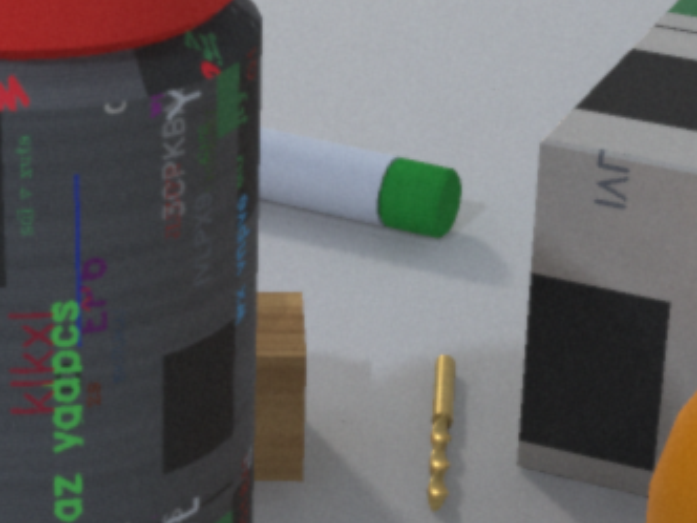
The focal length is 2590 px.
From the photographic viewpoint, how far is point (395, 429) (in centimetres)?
52.4

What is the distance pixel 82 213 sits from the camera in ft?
1.10

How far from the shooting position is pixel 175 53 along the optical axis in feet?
1.10

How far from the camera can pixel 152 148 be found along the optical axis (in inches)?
13.19
